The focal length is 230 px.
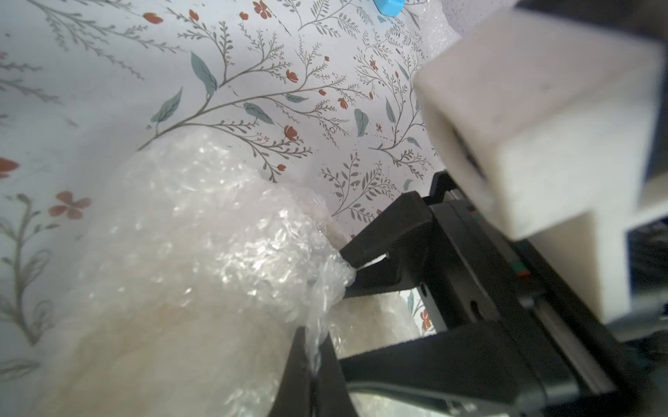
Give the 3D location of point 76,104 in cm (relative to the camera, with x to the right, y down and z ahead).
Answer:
(-10.9, -4.3, 10.3)

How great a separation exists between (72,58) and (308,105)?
0.127 m

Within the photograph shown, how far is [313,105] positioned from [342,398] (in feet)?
0.563

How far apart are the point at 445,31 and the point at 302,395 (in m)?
0.506

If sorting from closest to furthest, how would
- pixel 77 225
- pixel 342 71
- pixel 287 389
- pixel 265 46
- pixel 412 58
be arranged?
pixel 287 389, pixel 77 225, pixel 265 46, pixel 342 71, pixel 412 58

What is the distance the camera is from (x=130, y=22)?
12.5cm

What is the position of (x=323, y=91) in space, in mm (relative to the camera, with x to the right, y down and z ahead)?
(0, -89, 192)

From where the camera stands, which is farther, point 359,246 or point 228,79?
point 228,79

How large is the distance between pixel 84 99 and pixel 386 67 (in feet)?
0.829

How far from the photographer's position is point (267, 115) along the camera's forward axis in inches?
6.15

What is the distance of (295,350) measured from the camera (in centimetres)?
7.9

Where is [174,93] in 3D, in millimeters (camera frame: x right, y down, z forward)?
(-81, -58, 127)

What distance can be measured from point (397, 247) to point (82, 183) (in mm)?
139

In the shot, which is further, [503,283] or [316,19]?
[316,19]

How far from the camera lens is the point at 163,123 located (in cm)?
12.0

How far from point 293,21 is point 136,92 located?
0.138m

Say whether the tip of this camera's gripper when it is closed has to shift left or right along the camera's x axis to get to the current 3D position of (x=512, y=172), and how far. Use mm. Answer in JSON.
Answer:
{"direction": "right", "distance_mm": 36}

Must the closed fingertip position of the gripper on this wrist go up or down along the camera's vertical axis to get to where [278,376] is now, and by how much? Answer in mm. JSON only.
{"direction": "down", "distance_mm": 20}

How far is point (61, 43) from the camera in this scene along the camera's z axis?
106 millimetres

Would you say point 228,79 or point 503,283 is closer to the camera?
point 503,283

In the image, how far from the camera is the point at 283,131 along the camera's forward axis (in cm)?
15.9

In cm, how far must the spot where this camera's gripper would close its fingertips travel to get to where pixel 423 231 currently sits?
6.3

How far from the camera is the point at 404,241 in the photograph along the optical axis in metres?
0.111

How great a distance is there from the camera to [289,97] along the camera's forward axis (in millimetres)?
170

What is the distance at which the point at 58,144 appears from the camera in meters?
0.096

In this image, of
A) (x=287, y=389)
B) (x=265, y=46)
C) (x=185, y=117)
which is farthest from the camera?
(x=265, y=46)

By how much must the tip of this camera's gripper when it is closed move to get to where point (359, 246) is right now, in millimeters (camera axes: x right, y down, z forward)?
(18, -31, 24)
